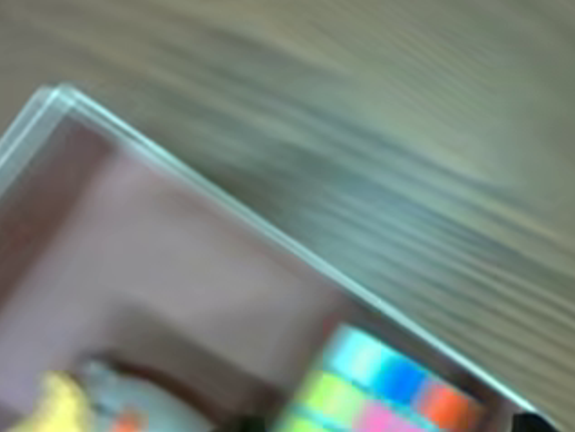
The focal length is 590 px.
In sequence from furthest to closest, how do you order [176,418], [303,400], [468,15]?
[468,15] → [176,418] → [303,400]

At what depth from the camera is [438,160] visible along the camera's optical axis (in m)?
0.284

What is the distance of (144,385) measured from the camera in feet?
0.901

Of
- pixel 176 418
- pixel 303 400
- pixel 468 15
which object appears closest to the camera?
pixel 303 400

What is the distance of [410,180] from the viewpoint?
0.930ft

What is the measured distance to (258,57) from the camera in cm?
28.5

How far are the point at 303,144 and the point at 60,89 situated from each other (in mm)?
111

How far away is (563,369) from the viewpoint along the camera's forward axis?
280 millimetres

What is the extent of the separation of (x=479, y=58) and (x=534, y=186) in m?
0.070

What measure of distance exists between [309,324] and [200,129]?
0.340 feet

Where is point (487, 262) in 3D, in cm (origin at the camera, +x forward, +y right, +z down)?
(28.2, 10.0, 2.3)

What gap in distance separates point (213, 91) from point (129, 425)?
152mm

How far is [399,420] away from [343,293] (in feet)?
0.241

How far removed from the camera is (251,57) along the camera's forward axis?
28.5 centimetres

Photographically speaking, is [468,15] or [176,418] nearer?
[176,418]

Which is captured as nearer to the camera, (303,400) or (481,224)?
(303,400)

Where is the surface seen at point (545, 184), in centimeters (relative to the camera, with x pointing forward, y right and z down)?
(28.4, 13.1, -1.6)

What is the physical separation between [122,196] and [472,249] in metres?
0.167

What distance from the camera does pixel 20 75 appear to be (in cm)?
28.3

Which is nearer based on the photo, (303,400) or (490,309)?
(303,400)

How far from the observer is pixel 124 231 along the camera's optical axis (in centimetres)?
27.9

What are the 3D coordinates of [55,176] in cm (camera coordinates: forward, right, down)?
(23.7, -8.6, -1.5)

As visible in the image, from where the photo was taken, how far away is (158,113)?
0.283 meters
